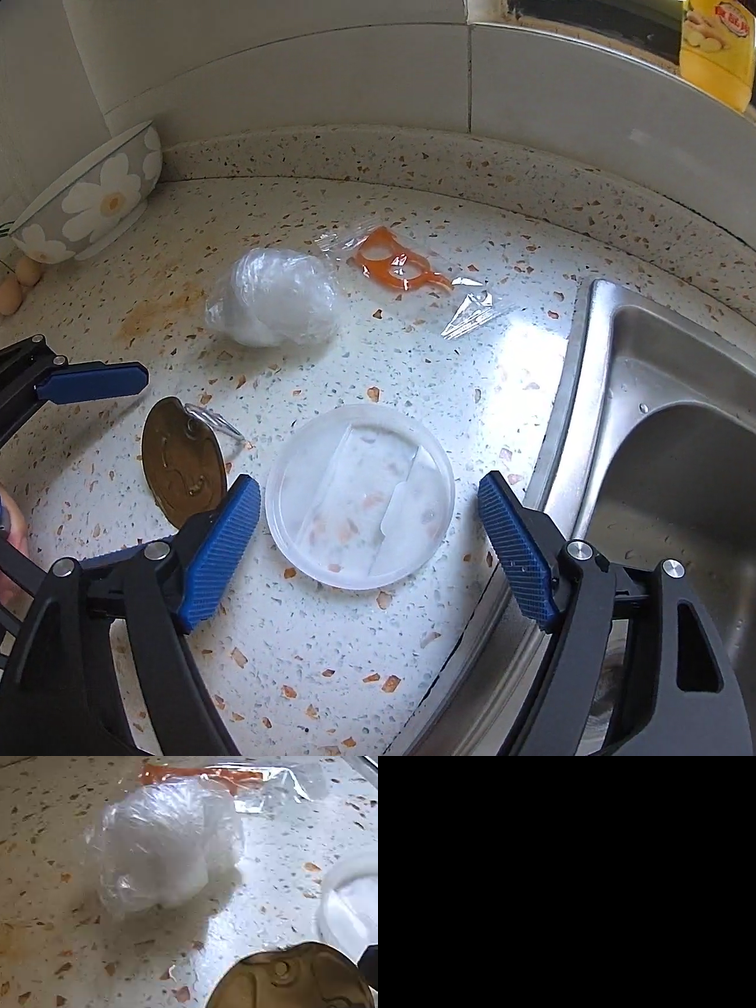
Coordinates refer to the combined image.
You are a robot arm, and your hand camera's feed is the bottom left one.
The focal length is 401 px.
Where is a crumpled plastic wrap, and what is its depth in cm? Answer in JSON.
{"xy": [165, 853], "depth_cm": 13.0}
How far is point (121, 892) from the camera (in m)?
0.129
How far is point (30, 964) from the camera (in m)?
0.139
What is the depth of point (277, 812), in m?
0.194
